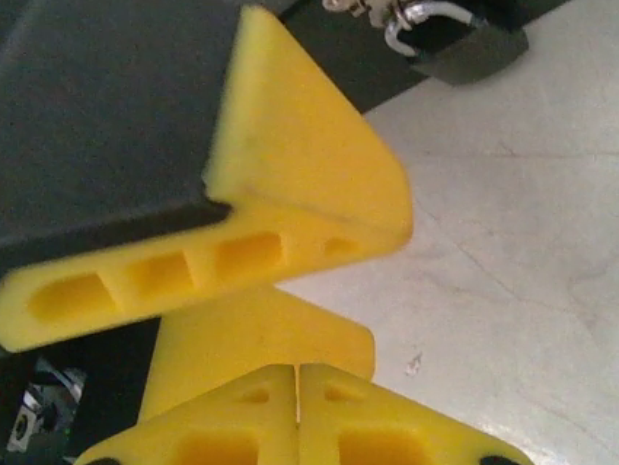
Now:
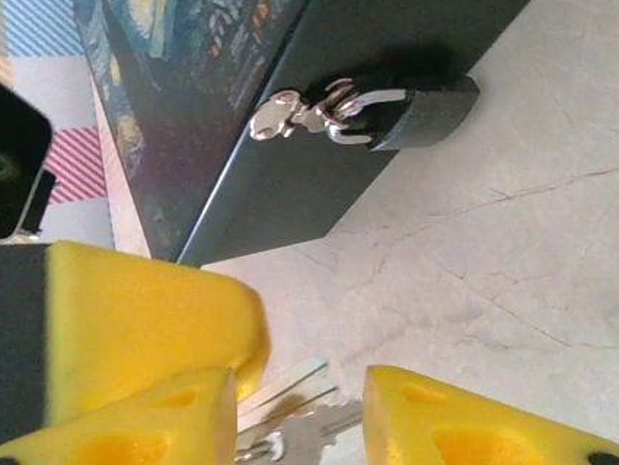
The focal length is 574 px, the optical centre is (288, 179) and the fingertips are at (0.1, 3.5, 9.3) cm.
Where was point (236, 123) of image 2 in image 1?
out of view
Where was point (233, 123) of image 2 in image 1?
out of view
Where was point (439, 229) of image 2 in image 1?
[429, 168]
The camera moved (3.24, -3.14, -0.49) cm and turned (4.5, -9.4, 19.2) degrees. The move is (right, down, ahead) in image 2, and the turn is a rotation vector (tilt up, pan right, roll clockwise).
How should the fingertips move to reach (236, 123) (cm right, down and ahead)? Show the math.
In image 1: out of view, so can't triangulate
Estimated depth ≈ 17.3 cm
Right of the camera = (x − centre x) × depth / focal length = (236 − 288) × 17.3 / 574 = -1.6 cm
Down from the camera = (y − centre y) × depth / focal length = (123 − 179) × 17.3 / 574 = -1.7 cm
From the fingertips = (right, down, depth) − fingertips = (-1.6, -1.7, 17.3) − (0.1, 3.5, 9.3) = (-1.7, -5.2, 8.0) cm
Would the fingertips close on that exact spot? no
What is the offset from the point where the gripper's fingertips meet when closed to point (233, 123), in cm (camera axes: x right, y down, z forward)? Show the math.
In image 1: out of view, so can't triangulate
Estimated depth ≈ 17.5 cm
Right of the camera = (x − centre x) × depth / focal length = (233 − 288) × 17.5 / 574 = -1.7 cm
Down from the camera = (y − centre y) × depth / focal length = (123 − 179) × 17.5 / 574 = -1.7 cm
From the fingertips = (right, down, depth) − fingertips = (-1.7, -1.7, 17.5) − (0.1, 3.5, 9.3) = (-1.8, -5.2, 8.2) cm
Would the fingertips close on that exact spot? no
